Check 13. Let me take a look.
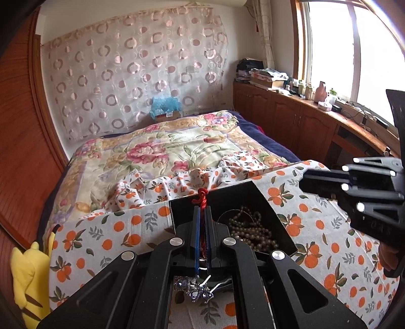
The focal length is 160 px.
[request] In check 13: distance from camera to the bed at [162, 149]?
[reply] 96.3 centimeters
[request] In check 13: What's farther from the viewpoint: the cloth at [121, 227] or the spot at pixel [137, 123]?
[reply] the spot at pixel [137, 123]
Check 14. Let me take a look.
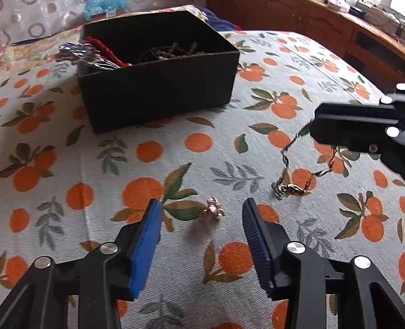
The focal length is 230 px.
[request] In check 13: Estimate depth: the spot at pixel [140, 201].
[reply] 55.7 centimeters
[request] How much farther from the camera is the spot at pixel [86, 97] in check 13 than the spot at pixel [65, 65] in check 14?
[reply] 105.6 centimeters
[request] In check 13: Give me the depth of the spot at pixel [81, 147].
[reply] 96.7 centimeters
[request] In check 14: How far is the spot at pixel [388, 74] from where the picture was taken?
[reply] 83.1 centimeters
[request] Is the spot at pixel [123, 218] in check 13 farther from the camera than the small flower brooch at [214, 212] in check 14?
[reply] yes
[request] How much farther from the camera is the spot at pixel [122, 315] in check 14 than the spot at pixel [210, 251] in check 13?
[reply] 2.5 centimeters
